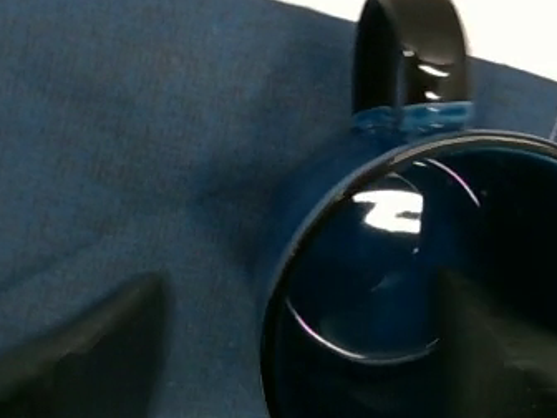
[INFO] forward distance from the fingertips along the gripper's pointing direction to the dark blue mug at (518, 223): 26 millimetres
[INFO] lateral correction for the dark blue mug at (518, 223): Right: 58 millimetres
